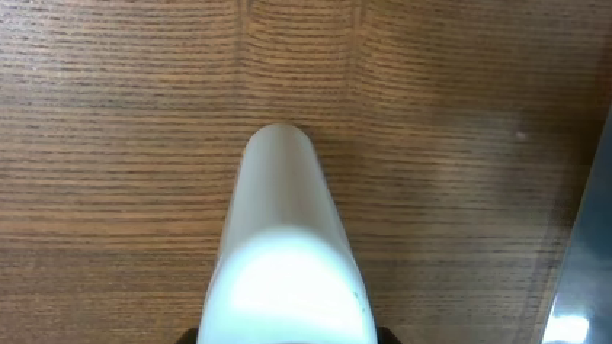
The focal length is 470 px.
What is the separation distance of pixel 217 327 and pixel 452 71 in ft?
0.417

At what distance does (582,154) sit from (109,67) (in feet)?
0.567

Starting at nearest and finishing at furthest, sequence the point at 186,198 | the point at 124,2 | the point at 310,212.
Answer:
the point at 310,212
the point at 124,2
the point at 186,198

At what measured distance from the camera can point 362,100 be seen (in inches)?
6.50

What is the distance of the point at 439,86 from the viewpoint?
16.7 cm

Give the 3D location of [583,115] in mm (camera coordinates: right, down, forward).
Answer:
(102, -21, 176)

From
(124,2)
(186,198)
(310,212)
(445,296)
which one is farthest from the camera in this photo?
(445,296)

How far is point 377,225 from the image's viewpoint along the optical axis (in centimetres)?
18.0

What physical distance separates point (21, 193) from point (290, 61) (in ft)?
0.338

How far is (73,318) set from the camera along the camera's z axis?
17.6cm

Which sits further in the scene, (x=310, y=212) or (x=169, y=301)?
(x=169, y=301)

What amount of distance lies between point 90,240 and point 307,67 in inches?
3.88

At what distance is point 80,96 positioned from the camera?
152mm

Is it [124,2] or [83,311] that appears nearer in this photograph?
[124,2]

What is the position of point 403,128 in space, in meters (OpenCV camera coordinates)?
(0.035, -0.015, 0.170)

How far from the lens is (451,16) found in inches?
6.31

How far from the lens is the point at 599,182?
7.22 inches

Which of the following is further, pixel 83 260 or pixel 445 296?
pixel 445 296

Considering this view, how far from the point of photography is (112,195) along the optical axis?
16.3 centimetres

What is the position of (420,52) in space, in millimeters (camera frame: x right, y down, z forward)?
(39, -40, 162)

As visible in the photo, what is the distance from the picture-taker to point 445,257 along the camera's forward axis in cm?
18.7

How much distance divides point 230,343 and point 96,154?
10.9cm

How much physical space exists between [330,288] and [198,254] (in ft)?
0.361
